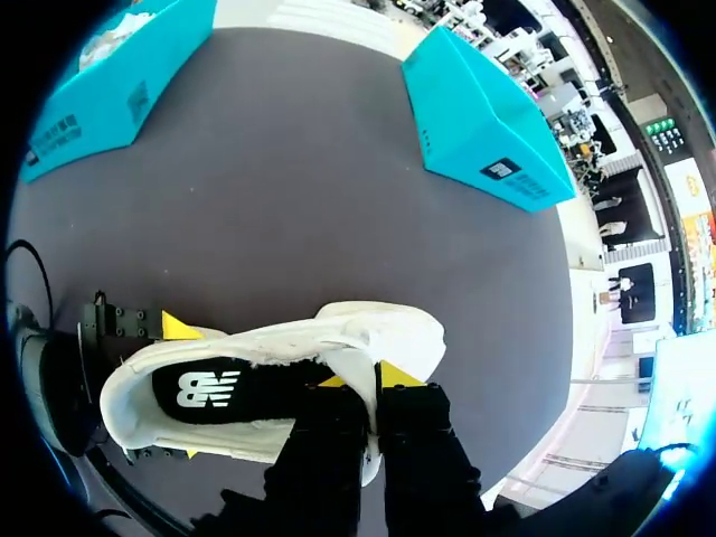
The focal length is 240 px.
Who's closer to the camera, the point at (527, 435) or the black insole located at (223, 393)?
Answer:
The black insole located at (223, 393) is closest.
